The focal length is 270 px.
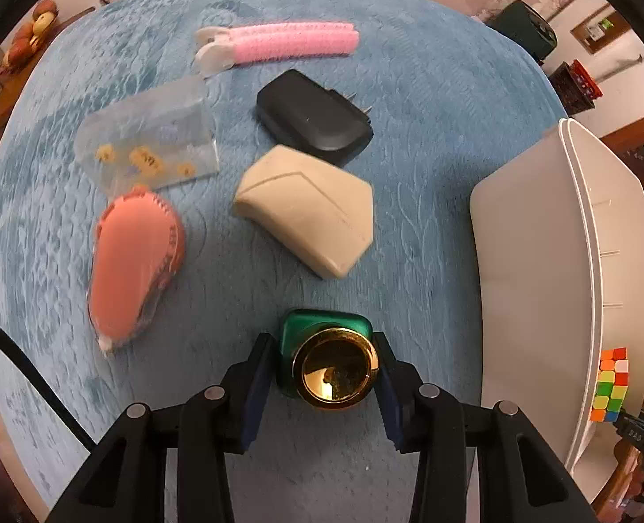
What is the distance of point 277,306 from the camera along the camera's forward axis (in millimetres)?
125

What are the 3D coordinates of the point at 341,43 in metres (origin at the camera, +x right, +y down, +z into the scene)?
(0.013, -0.144, 0.137)

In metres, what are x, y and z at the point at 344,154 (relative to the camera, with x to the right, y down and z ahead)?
(0.011, -0.051, 0.122)

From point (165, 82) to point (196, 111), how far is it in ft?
0.286

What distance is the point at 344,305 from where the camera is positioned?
0.132 metres

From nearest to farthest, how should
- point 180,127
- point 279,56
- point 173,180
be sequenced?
point 180,127
point 173,180
point 279,56

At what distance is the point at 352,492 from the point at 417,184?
190mm

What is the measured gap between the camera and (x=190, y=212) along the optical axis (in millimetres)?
122

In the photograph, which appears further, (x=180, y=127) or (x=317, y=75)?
(x=317, y=75)

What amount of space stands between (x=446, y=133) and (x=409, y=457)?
0.701 feet

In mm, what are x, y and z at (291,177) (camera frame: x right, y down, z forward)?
(-13, -35, 110)

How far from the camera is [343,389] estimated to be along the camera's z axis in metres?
0.087

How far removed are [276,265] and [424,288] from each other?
81 millimetres

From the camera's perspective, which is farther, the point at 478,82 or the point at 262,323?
the point at 478,82

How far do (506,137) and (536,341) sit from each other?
173 millimetres

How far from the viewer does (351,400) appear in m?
0.087

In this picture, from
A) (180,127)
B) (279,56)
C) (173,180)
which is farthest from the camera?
(279,56)

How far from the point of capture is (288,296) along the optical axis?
12.7 cm

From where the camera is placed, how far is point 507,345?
0.390 ft

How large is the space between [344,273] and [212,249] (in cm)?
6.3

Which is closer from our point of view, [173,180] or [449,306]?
[173,180]

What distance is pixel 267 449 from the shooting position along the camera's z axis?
0.114 m

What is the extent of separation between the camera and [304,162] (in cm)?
11.2
